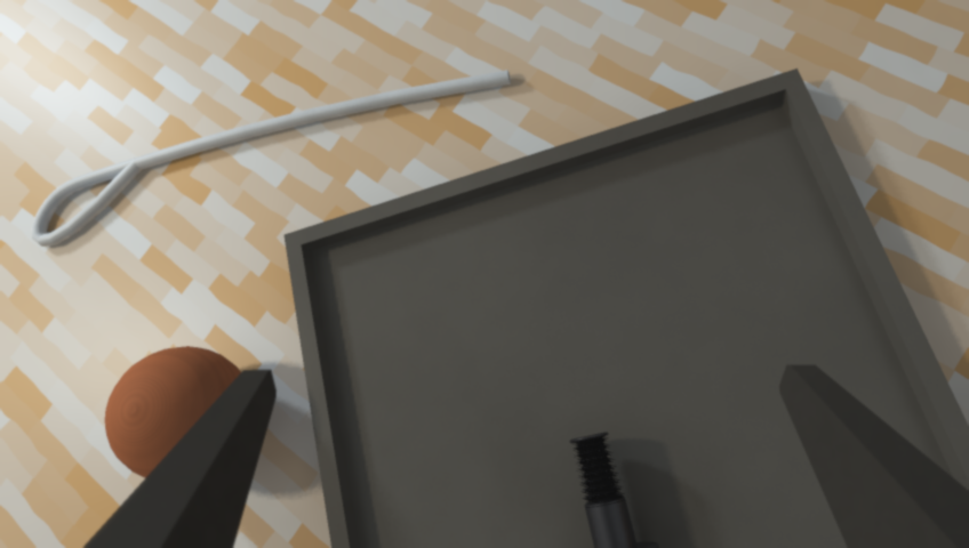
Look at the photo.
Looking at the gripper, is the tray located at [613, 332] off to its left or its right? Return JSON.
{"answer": "right"}
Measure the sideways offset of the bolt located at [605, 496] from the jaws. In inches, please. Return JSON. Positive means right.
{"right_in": 1.4}
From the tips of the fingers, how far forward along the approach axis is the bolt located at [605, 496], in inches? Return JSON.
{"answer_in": 1.9}
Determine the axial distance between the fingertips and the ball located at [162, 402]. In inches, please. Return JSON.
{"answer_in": 3.0}
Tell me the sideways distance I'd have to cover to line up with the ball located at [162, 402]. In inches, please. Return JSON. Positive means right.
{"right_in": -5.2}
